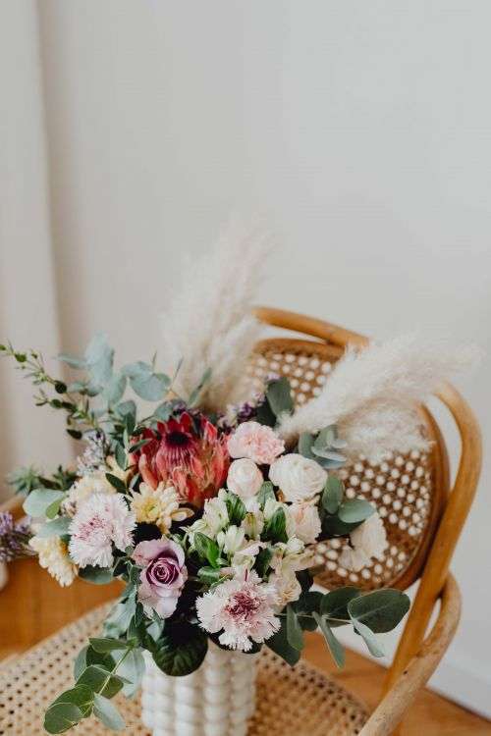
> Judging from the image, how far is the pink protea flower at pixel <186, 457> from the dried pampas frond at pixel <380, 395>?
approx. 0.19 metres
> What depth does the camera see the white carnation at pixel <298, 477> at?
approx. 1.11 metres
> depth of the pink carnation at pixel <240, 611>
approx. 1.04 metres
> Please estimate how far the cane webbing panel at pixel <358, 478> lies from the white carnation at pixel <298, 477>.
approx. 0.29 metres
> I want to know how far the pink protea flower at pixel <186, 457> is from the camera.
approx. 1.12 metres
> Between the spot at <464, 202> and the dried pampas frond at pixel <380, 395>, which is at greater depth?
the spot at <464, 202>
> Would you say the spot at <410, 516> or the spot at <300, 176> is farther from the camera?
the spot at <300, 176>
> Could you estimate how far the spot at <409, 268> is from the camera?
approx. 1.58 metres
